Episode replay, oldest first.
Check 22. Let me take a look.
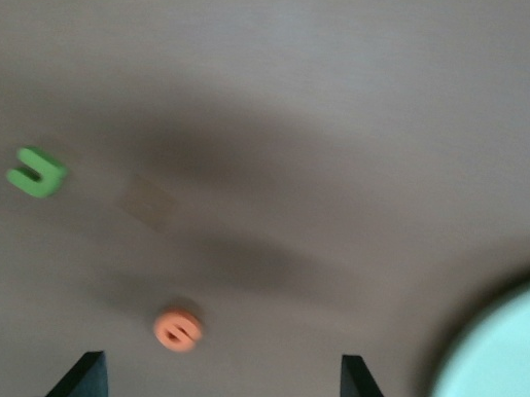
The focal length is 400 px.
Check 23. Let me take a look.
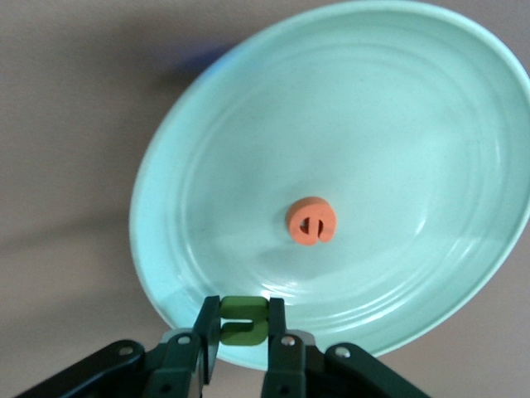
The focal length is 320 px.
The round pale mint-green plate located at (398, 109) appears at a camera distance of one hundred fifty millimetres.
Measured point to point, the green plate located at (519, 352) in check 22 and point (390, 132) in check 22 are one hundred sixty-five millimetres apart.
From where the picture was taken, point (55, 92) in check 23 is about one hundred thirty millimetres away.
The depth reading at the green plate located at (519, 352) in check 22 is two hundred fifty millimetres.
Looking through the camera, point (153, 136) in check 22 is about two hundred nineteen millimetres away.
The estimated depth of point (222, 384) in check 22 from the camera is two hundred sixty-one millimetres.
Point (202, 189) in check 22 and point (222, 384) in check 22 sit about one hundred thirty-five millimetres from each other.
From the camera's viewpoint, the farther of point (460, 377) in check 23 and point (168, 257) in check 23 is point (460, 377) in check 23.
